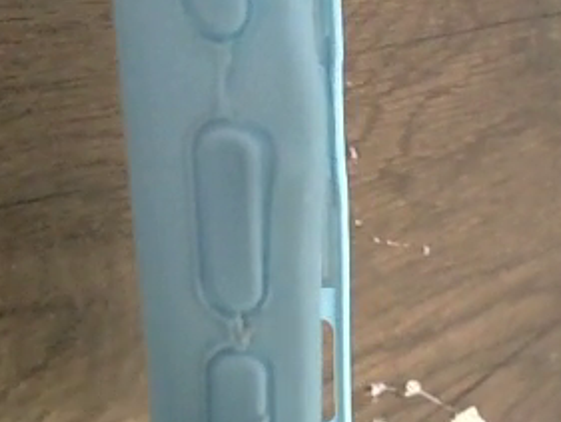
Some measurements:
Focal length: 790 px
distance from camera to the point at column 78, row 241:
15 cm
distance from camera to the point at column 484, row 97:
25 cm
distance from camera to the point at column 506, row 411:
28 cm
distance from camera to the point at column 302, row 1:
5 cm
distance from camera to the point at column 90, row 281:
15 cm
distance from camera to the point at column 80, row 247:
15 cm
